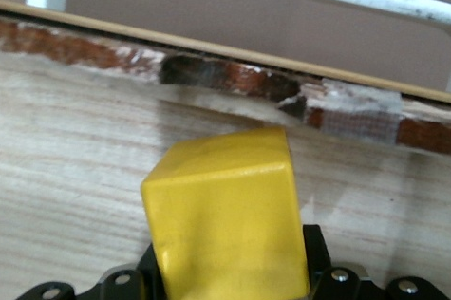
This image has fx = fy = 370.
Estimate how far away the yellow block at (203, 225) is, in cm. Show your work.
Actual size ≈ 4.8 cm
Edges: (151, 234), (298, 211)
Size in the image = √((298 - 151)² + (234 - 211)²) = 149 px
Distance from the camera = focal length · actual size / size in the image = 370 · 4.8 / 149 = 11.9 cm
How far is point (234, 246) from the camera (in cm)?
11.8
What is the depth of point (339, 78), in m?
0.121
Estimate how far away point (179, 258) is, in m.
0.119
